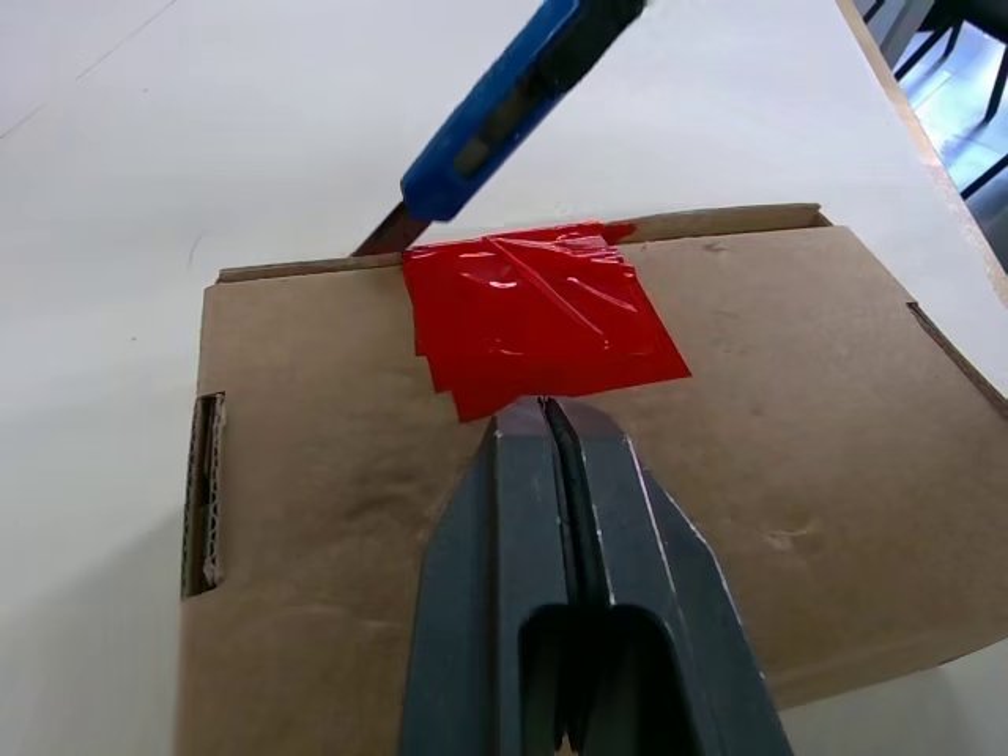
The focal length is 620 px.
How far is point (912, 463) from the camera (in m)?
0.108
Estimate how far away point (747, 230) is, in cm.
15.0
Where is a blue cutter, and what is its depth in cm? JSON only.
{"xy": [569, 32], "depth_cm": 10.4}
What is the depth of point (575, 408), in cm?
9.6
